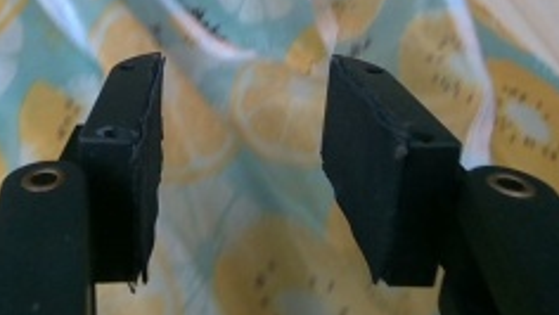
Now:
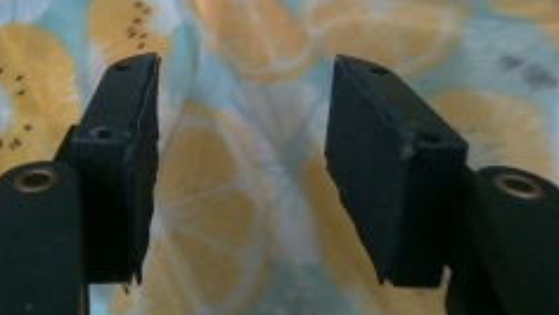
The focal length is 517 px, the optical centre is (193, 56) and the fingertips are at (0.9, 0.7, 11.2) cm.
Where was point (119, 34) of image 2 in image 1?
[50, 133]
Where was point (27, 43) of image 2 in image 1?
out of view
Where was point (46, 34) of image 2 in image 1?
out of view
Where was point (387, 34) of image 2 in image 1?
[308, 120]
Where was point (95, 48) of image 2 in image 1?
[28, 148]
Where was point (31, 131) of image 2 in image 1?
out of view
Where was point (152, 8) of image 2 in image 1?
[82, 107]
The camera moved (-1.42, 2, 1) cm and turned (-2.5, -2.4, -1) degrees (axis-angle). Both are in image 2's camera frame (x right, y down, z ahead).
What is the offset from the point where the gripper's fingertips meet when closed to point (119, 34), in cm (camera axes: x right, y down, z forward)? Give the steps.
In image 1: (50, 133)
Lens distortion: small
Corrected for the turn = (50, 133) rotated by (2.5, 2.4, 1) degrees = (73, 107)
Disparity in y = 107 − 34 = 73 px
Pixels from centre = 107 − 56 = 51 px
Depth = (focal length × move down − pixels from centre × move ahead) ÷ disparity = (517 × 2 − 51 × 1) ÷ 73 = (1034 − 51) ÷ 73 = 983 ÷ 73 = 13.5 cm
Right of the camera = (x − centre x) × depth ÷ focal length = (119 − 193) × 13.5 ÷ 517 = -1.9 cm
Down from the camera = (y − centre y) × depth ÷ focal length = (34 − 56) × 13.5 ÷ 517 = -0.6 cm
From the fingertips = (right, down, depth) − fingertips = (-1.9, -0.6, 13.5) − (0.9, 0.7, 11.2) = (-2.8, -1.3, 2.3) cm
Would closing now pinch that exact spot? no
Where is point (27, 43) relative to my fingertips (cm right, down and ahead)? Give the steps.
In image 1: out of view, so can't triangulate
Depth ≈ 13.4 cm
Right of the camera = (x − centre x) × depth ÷ focal length = (27 − 193) × 13.4 ÷ 517 = -4.3 cm
Down from the camera = (y − centre y) × depth ÷ focal length = (43 − 56) × 13.4 ÷ 517 = -0.3 cm
From the fingertips = (right, down, depth) − fingertips = (-4.3, -0.3, 13.4) − (0.9, 0.7, 11.2) = (-5.2, -1.0, 2.2) cm
Would closing now pinch that exact spot? no
